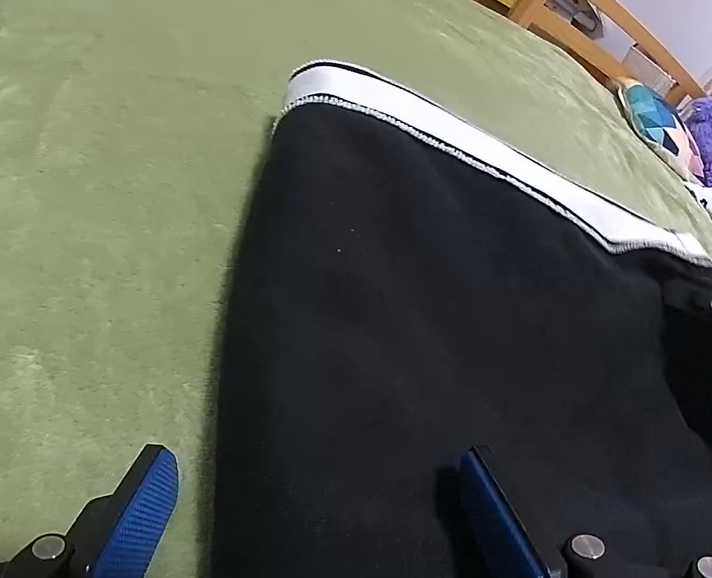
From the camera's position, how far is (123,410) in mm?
113

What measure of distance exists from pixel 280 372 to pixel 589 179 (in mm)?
462

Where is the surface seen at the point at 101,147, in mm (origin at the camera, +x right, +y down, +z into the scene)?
(-108, -64, 175)

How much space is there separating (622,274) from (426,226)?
130mm

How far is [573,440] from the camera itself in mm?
162

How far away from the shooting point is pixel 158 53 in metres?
0.247

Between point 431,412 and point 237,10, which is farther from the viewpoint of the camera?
point 237,10

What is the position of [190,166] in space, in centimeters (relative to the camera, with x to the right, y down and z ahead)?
(-7.0, -5.4, 18.9)

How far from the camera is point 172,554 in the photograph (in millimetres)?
96

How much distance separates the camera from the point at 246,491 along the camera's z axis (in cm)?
10.8

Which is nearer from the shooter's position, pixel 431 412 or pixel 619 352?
pixel 431 412

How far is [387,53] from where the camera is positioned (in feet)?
1.358

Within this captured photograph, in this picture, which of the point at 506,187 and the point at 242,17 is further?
the point at 242,17

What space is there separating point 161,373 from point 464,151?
0.168 metres

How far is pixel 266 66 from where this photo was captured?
28.7 centimetres

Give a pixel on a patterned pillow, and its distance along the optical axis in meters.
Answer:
(650, 114), 0.987 meters

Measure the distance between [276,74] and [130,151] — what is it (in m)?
0.140

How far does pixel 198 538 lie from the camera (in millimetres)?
102
